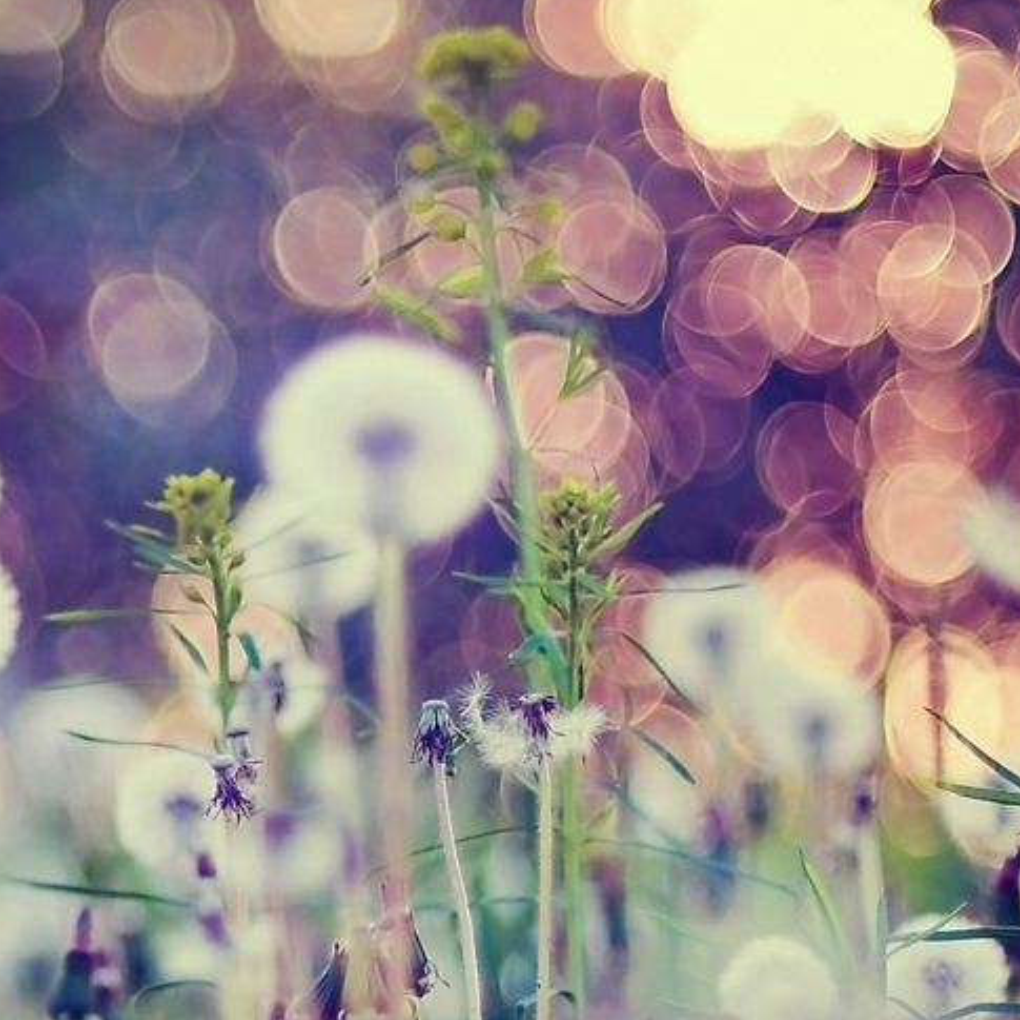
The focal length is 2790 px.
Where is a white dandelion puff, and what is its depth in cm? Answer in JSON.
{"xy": [385, 436], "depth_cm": 55.1}
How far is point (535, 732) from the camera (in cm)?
53.1
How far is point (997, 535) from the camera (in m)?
0.534
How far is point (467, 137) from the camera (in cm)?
54.4
